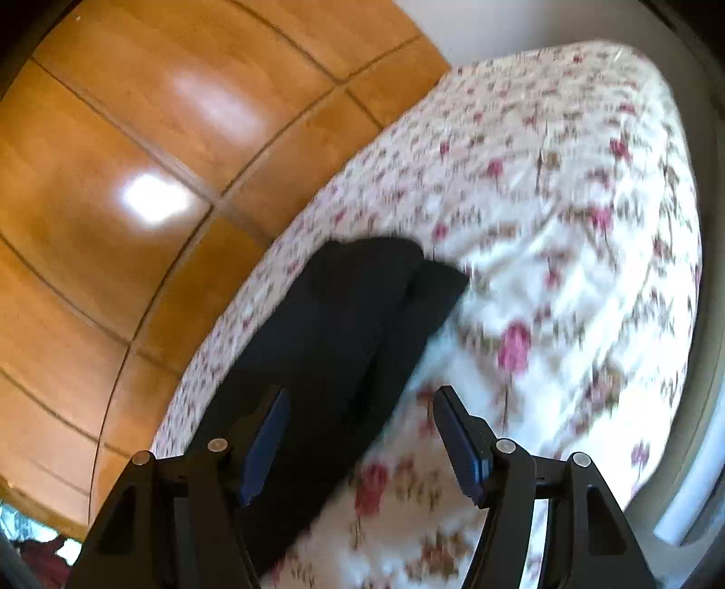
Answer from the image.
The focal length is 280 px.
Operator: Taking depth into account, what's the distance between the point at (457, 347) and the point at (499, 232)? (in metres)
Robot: 0.084 m.
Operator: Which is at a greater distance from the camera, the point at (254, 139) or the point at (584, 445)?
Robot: The point at (254, 139).
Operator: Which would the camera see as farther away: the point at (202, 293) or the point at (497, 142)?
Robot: The point at (202, 293).
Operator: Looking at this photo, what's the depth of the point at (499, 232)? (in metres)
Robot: 0.160 m.
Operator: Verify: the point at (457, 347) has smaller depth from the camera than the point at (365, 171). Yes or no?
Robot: Yes.
